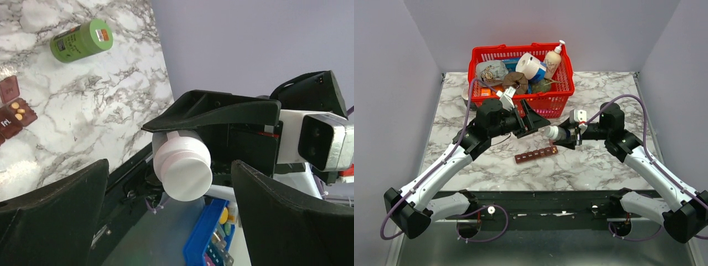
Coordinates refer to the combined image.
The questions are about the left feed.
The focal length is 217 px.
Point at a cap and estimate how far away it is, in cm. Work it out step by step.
Pixel: (182, 166)
Edges: (161, 176), (212, 176)
Apparent size = 212 - 161 = 51 px
Physical size ≈ 3.9 cm
Distance from the camera = focal length · physical size / apparent size = 217 · 3.9 / 51 = 16.6 cm
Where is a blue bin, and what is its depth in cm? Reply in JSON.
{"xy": [207, 233], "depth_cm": 80.1}
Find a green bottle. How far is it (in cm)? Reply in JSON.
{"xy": [81, 40], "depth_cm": 34.6}
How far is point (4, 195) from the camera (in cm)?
31.7
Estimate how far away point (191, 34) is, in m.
0.698
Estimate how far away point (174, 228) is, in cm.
73.5
